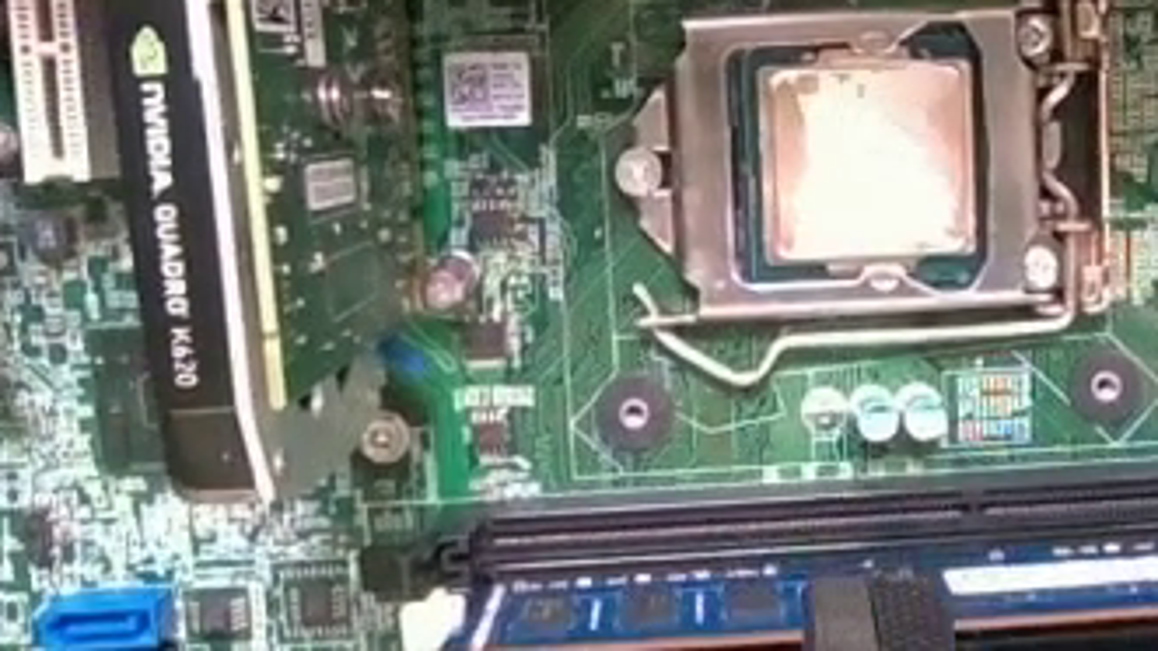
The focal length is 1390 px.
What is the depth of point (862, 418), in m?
0.212
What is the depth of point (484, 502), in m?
0.217
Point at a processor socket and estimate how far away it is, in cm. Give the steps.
Location: (834, 166)
Opposite edges: (616, 170), (1106, 150)
Span in the image = √((1106 − 616)² + (170 − 150)²) = 490 px
True span ≈ 7.6 cm
Depth = focal length × true span ÷ span in the image = 1390 × 7.6 ÷ 490 = 21.6 cm
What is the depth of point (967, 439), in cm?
22.0
